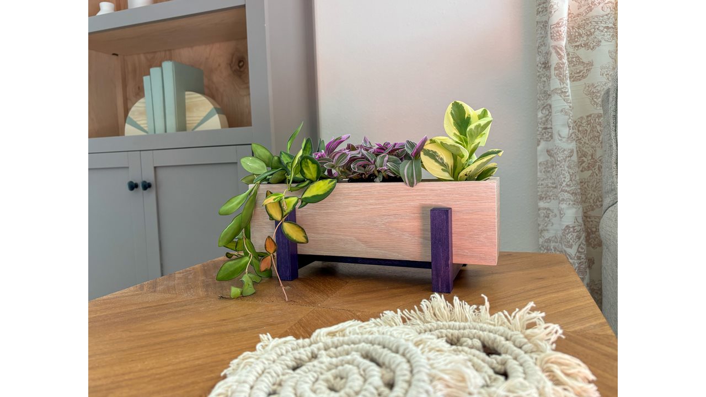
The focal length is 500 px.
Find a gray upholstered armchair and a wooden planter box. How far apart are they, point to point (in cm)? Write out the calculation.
Gray upholstered armchair: pixel (610, 203), depth ≈ 97.7 cm
Wooden planter box: pixel (392, 223), depth ≈ 66.2 cm
Offset in the image plane ≈ 45.6 cm
Depth offset = 97.7 − 66.2 = 31.5 cm
Straight-line distance = √(offset in the image plane² + depth offset²) = √(45.6² + 31.5²) = 55.4 cm
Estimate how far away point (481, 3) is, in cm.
116.0
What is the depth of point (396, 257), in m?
0.668
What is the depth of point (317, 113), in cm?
134.1
